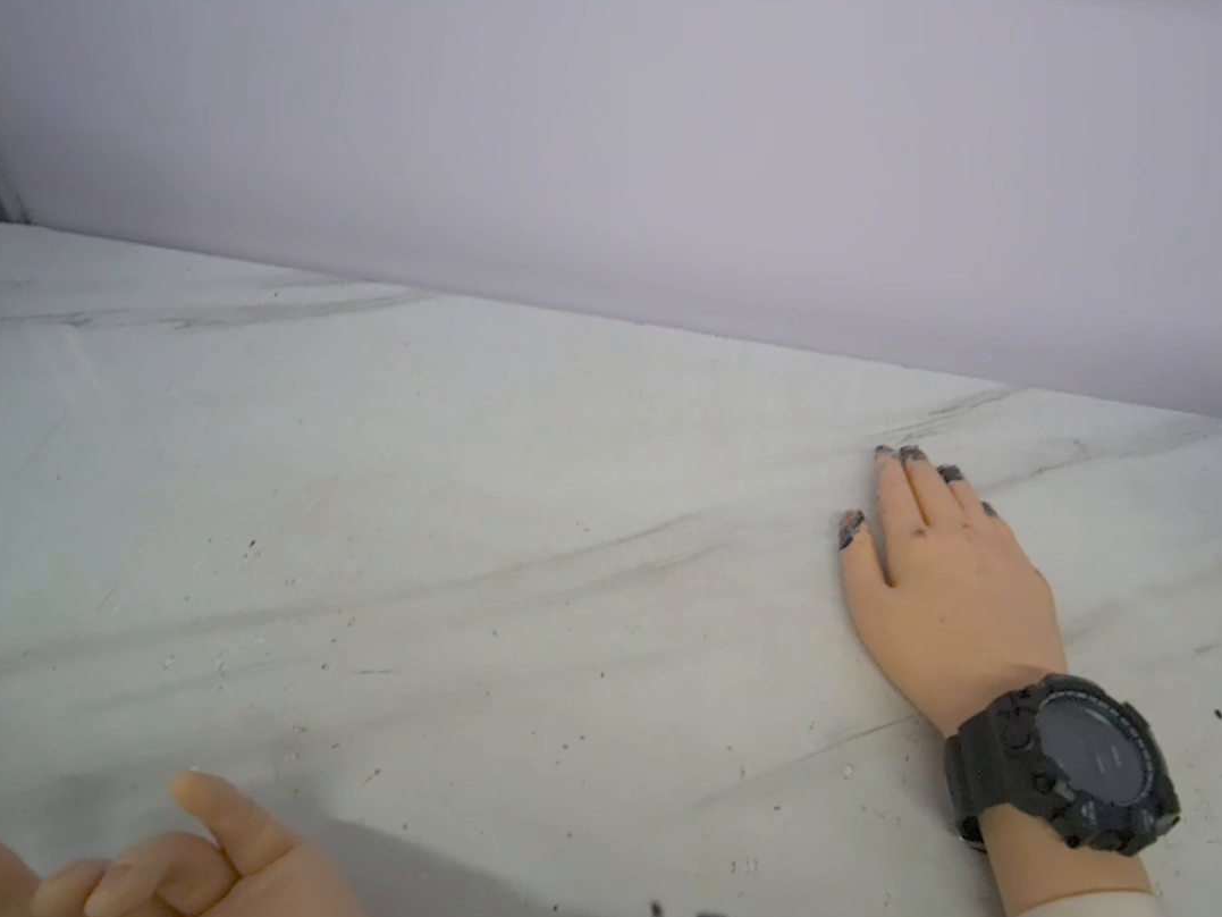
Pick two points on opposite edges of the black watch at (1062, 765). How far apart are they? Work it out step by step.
Actual size: about 5.0 cm
Endpoints: (1059, 835), (1068, 676)
Apparent size = sqrt((1068 - 1059)^2 + (835 - 676)^2) = 159 px
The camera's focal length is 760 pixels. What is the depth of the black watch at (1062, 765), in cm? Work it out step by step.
Depth = focal length * actual size / apparent size = 760 * 5.0 / 159 = 23.9 cm
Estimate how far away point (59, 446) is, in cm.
38.1
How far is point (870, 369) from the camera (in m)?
0.485
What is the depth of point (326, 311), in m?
0.478
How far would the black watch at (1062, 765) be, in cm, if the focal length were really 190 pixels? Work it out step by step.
Depth = focal length * actual size / apparent size = 190 * 5.0 / 159 = 6.0 cm
